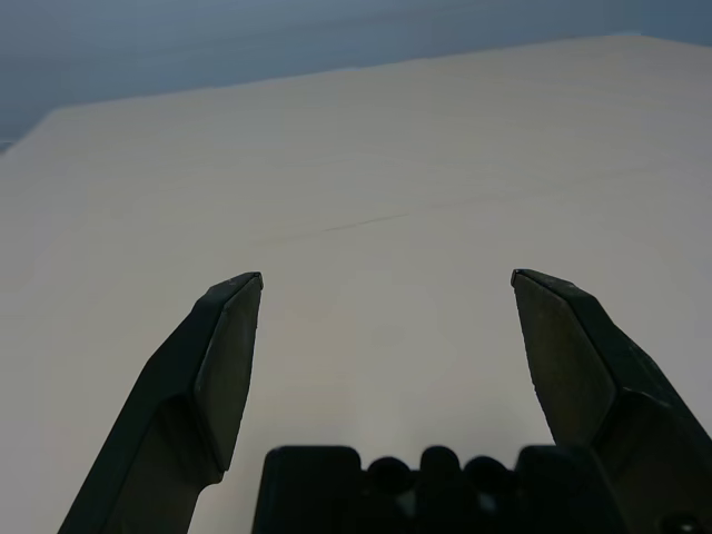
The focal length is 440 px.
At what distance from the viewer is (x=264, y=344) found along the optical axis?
0.820 feet

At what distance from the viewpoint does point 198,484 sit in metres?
0.082

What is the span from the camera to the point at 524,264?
11.28 inches

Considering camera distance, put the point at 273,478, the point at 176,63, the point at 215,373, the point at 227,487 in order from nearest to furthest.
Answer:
the point at 273,478 < the point at 215,373 < the point at 227,487 < the point at 176,63

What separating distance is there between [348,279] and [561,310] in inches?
7.96

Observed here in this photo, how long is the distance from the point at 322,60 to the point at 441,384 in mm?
579

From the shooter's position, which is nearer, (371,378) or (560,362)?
(560,362)

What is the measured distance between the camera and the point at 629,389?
0.075 m

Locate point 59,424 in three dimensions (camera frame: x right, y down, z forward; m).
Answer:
(-0.141, 0.074, 0.207)

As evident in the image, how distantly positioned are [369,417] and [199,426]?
0.142 m

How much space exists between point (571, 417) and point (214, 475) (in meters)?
0.073

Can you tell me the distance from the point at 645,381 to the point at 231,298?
8.3 centimetres

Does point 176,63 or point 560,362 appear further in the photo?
point 176,63

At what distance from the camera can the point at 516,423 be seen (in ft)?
0.656

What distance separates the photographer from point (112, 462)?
62mm

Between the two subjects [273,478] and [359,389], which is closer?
[273,478]

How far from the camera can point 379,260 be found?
0.306 meters

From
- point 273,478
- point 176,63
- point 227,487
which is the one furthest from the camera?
point 176,63

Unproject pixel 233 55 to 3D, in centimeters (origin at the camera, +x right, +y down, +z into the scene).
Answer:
(-17.9, -31.2, 63.5)

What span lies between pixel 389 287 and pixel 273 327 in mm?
78

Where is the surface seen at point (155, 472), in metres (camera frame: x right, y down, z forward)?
(-0.031, 0.031, 0.068)

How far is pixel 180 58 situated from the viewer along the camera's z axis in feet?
2.052

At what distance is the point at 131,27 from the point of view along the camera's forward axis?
1.961ft
